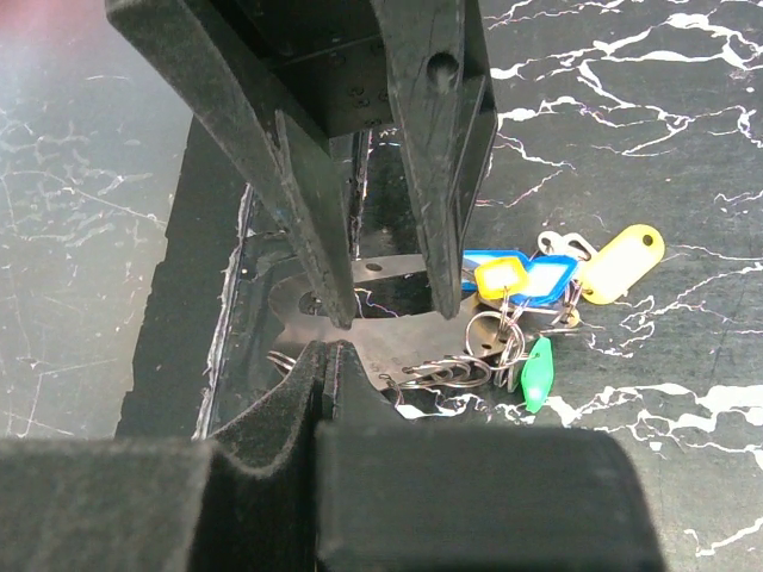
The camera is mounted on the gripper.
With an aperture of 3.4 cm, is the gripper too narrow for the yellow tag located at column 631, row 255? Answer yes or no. No.
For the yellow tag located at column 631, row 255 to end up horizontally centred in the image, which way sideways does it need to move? Left.
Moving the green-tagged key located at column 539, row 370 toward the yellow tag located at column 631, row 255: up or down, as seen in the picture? Up.
